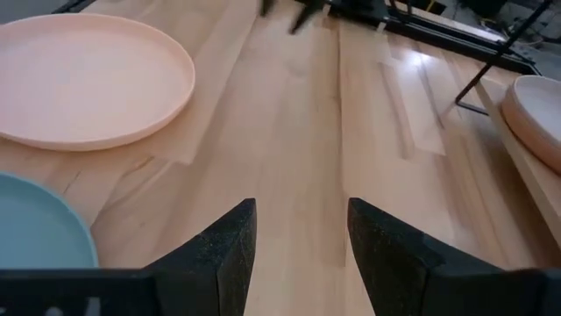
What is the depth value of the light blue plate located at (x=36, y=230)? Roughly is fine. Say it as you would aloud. one hundred seventy-six millimetres
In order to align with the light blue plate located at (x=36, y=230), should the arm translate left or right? left
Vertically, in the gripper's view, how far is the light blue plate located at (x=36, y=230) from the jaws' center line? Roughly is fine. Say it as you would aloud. forty-seven millimetres down
